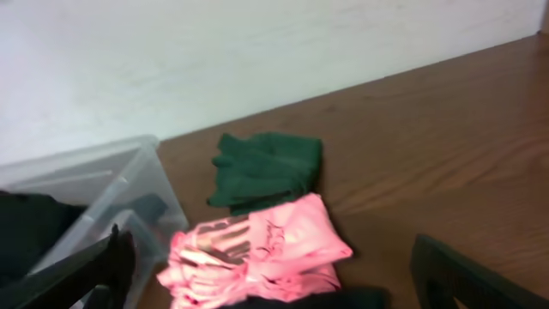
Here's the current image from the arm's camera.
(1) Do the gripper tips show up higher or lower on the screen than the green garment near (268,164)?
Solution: lower
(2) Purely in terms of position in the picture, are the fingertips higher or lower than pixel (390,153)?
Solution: lower
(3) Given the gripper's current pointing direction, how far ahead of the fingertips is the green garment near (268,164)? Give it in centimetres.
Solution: 24.8 centimetres
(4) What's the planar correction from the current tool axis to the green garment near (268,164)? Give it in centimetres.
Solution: 0.7 centimetres to the left; 9.0 centimetres down
